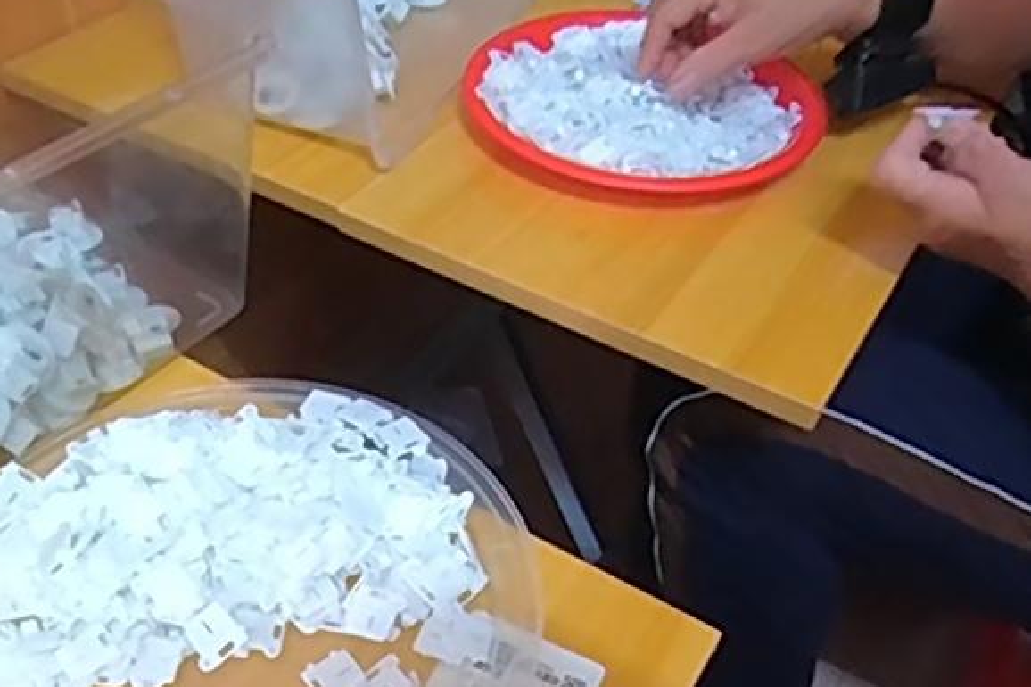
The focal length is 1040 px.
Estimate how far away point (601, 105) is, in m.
0.688
